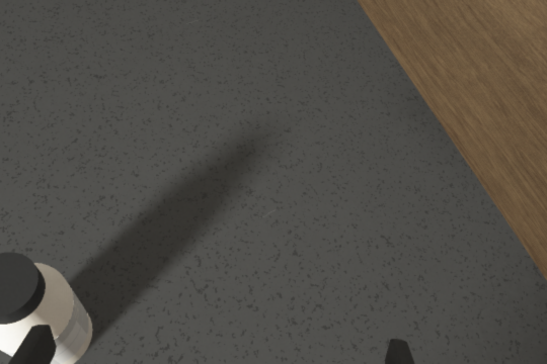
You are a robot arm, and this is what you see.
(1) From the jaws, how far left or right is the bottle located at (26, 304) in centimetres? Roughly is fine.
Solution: 9 centimetres left
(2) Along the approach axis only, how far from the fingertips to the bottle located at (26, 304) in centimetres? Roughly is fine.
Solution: 6 centimetres
